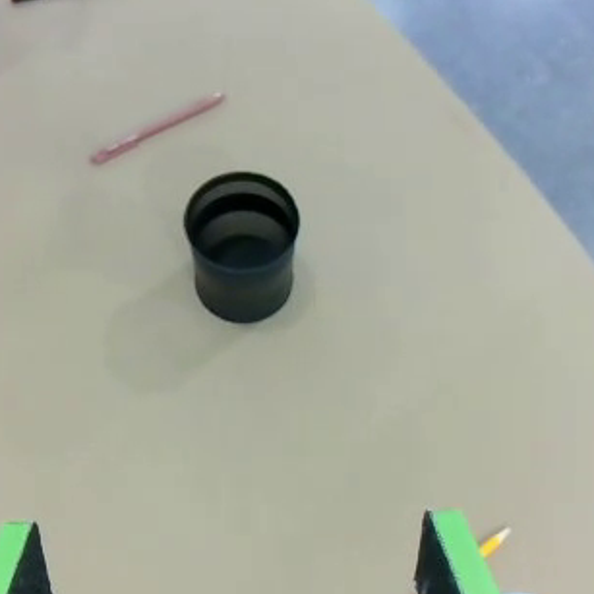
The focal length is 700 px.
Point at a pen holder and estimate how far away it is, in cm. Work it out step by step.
Position in the image: (240, 221)
Edges: (241, 173), (241, 322)
Size in the image = 322 - 173 = 149 px
Physical size ~ 12.0 cm
Depth = focal length * physical size / size in the image = 700 * 12.0 / 149 = 56.4 cm
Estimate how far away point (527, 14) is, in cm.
191.7
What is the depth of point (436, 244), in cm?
59.0
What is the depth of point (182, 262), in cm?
59.5
